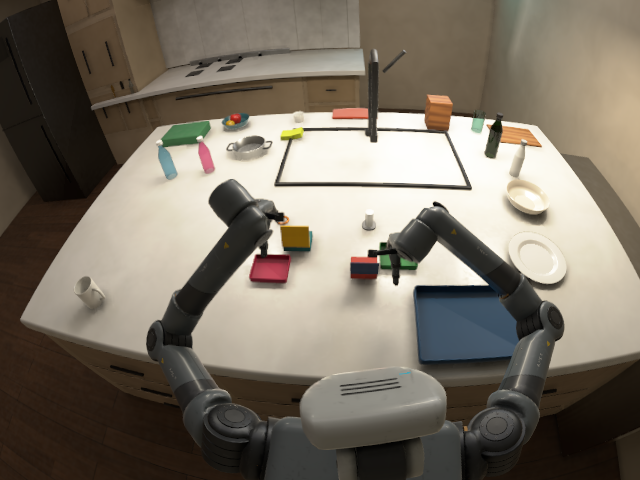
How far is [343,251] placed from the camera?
1.169 metres

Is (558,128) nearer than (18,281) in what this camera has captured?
Yes

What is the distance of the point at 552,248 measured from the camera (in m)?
1.076

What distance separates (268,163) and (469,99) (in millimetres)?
3501

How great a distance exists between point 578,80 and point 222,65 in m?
3.424

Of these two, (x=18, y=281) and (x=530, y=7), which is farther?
(x=18, y=281)

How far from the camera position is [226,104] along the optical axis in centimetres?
310.5

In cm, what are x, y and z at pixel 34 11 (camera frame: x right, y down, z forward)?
(-292.4, -234.0, 183.9)

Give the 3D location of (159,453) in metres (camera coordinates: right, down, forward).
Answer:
(-0.913, 1.214, 1.434)

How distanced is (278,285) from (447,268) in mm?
585

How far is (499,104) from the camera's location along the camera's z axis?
323.0cm

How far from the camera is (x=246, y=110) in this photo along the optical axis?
3.149 metres

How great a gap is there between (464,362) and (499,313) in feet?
0.738

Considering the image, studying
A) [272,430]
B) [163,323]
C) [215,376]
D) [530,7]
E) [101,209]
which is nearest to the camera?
[272,430]

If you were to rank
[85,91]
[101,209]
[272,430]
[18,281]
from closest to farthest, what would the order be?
[272,430], [101,209], [18,281], [85,91]

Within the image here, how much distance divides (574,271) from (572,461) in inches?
48.65

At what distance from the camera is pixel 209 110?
316.2cm

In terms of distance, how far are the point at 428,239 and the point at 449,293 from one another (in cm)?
45.8

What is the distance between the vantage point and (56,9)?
2117mm

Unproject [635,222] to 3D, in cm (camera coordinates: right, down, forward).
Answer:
(177.9, -9.9, 124.0)

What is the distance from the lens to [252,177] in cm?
153.1

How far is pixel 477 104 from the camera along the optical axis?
384.4 centimetres

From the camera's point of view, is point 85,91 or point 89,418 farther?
point 85,91
